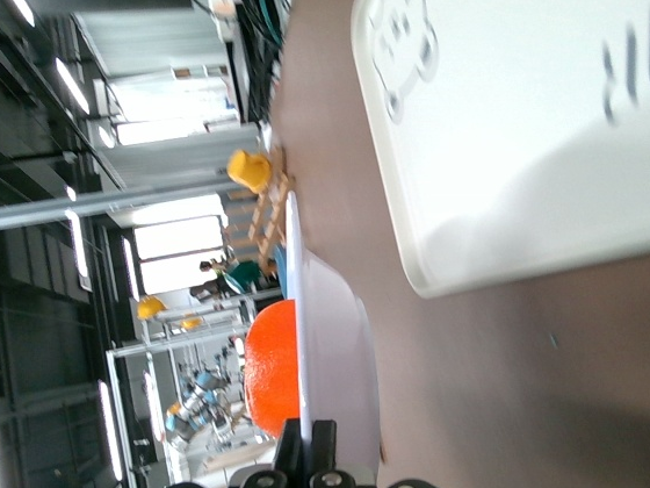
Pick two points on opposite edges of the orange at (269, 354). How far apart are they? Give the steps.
Physical span ≈ 6.2 cm
Edges: (268, 306), (273, 434)
Span in the image = √((273 − 268)² + (434 − 306)²) = 128 px
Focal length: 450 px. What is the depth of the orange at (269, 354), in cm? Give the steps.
Distance from the camera = focal length × physical span / span in the image = 450 × 6.2 / 128 = 21.8 cm
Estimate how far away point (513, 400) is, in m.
0.30
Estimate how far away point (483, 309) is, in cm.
32.1
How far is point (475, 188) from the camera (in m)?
0.29
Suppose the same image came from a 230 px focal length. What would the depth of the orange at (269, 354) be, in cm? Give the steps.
Distance from the camera = focal length × physical span / span in the image = 230 × 6.2 / 128 = 11.1 cm
